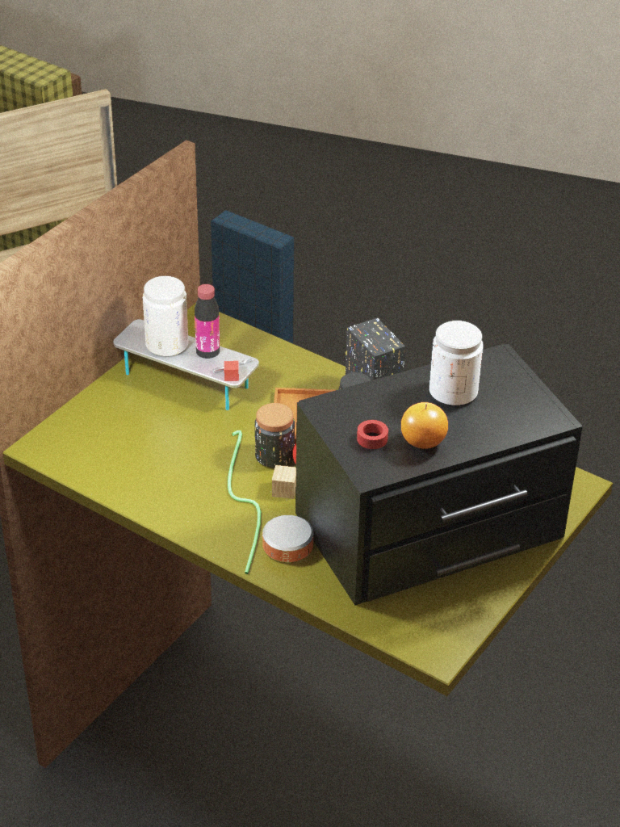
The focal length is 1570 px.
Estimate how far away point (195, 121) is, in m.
5.519
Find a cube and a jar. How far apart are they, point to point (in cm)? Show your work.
Cube: pixel (283, 482), depth ~ 270.3 cm
Jar: pixel (274, 435), depth ~ 273.0 cm
Gap across the image ~ 8.2 cm
Depth gap = 273.0 - 270.3 = 2.7 cm
Distance = sqrt(gap across the image**2 + depth gap**2) = sqrt(8.2**2 + 2.7**2) = 8.6 cm
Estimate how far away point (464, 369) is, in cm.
248.6
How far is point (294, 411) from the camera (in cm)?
290.1
